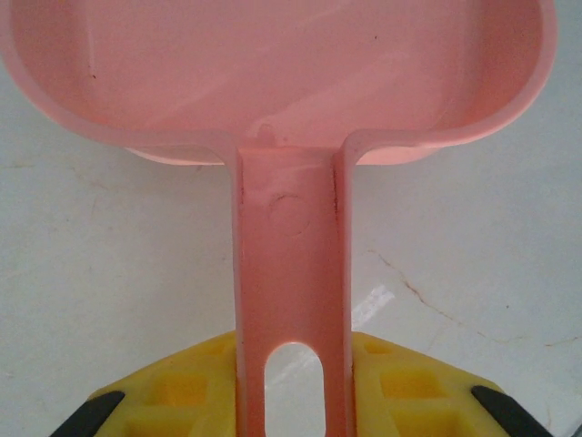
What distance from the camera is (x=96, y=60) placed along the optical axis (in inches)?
4.20

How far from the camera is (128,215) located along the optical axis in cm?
13.5

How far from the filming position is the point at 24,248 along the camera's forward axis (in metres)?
0.13

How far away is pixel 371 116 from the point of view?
0.374 ft

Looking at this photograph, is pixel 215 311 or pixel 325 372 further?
pixel 215 311

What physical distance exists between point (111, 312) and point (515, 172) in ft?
0.65

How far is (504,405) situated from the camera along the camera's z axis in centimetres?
6.1

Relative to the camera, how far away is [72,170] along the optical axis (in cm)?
13.1

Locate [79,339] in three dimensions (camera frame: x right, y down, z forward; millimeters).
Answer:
(-77, 44, 129)

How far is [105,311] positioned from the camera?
13.2cm

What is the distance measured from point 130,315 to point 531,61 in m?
0.15

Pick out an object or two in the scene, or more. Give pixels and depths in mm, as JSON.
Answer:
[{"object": "pink dustpan", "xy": [273, 73], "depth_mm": 113}]

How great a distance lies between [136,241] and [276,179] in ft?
0.26

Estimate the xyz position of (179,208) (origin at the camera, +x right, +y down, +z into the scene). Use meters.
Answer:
(-0.044, -0.004, 0.140)

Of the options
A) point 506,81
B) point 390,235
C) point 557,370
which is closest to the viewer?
point 506,81

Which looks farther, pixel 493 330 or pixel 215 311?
pixel 493 330

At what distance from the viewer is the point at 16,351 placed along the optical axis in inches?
4.89

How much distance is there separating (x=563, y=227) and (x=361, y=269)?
11.9cm
